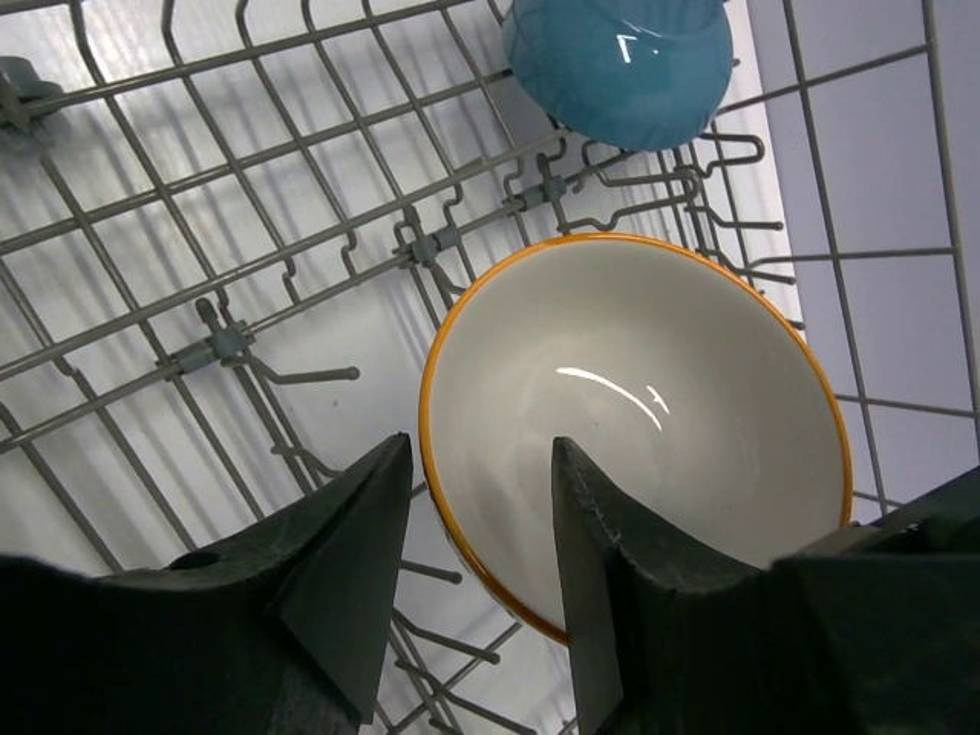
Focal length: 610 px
1. In 3D, how far are the fingertips from the round teal bowl located at (631, 72)? Answer in centimeters.
Approximately 19.3 cm.
2. Please tell me the depth of the dish rack located at (158, 236) as seen from the camera. Answer in centimeters.
Approximately 26.3 cm.
3. Current distance from fingertips to the white bowl located at (617, 343)? Answer in centimeters.
Approximately 6.4 cm.
4. Relative to the hand, does the dish rack located at (158, 236) fall on the left or right?
Left.
